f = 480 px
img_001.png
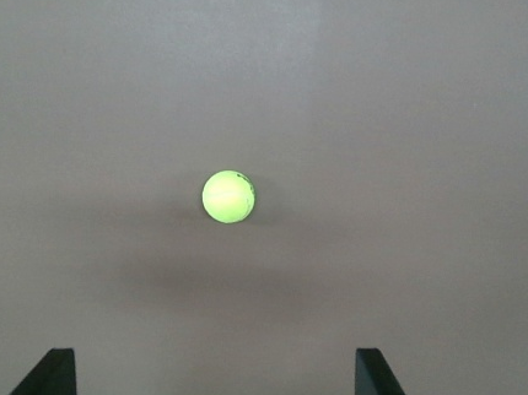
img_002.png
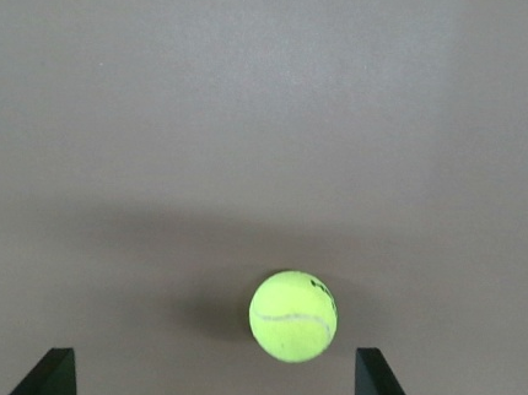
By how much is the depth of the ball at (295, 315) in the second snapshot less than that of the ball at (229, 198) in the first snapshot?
24.5 cm
